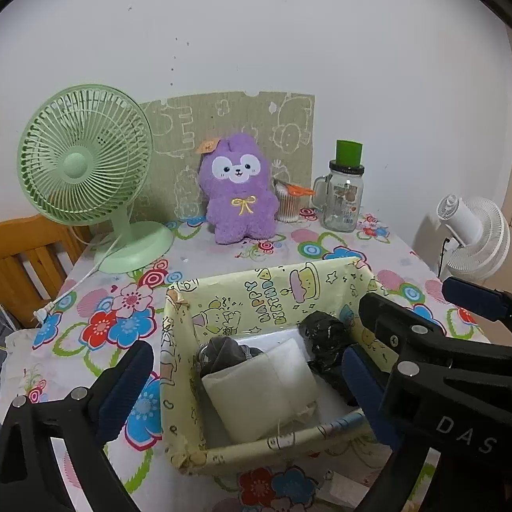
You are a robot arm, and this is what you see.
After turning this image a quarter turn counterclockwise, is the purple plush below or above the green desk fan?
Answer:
above
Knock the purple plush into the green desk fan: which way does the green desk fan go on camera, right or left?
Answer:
left
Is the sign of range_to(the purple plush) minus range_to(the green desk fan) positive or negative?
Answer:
positive
